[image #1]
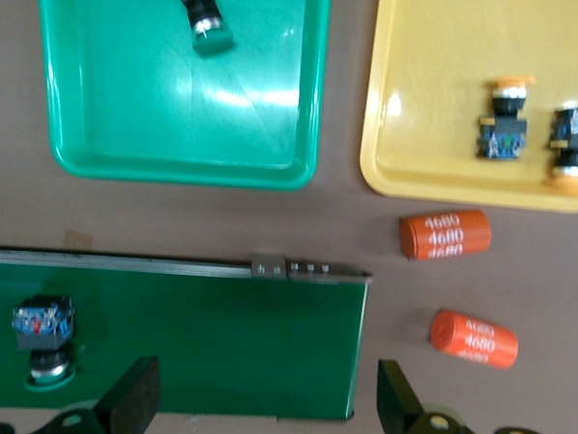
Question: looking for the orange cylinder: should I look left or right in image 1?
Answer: right

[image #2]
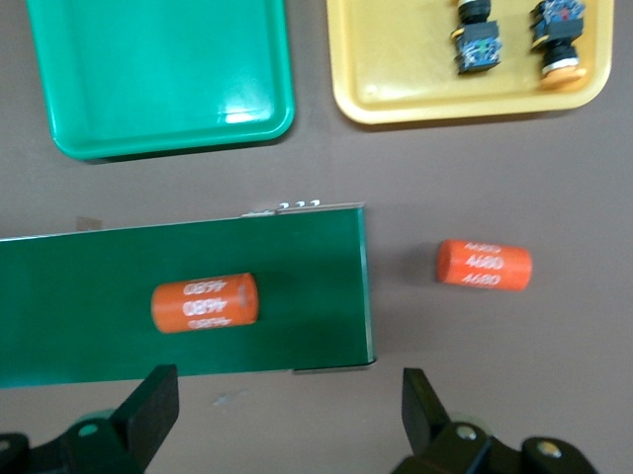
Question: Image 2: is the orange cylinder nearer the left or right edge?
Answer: left

